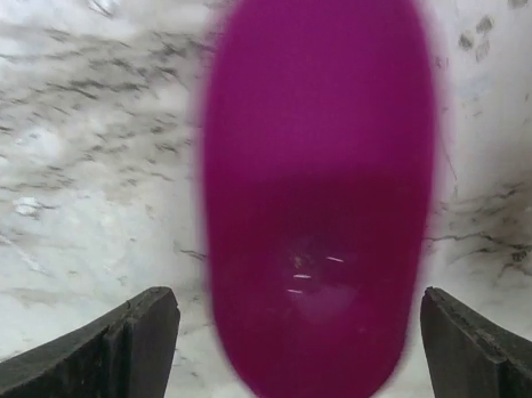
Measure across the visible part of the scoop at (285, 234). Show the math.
Real span ≈ 7.5 cm
Edge pixels: (204, 234), (425, 234)
Span in pixels = 425 - 204 = 221 px
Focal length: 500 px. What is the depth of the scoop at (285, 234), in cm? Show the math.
Depth = focal length * real span / span in pixels = 500 * 7.5 / 221 = 17.0 cm
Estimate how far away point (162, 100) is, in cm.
14.9
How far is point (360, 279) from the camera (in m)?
0.165
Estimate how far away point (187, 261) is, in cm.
17.1
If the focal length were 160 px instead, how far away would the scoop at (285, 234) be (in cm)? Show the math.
Depth = focal length * real span / span in pixels = 160 * 7.5 / 221 = 5.4 cm
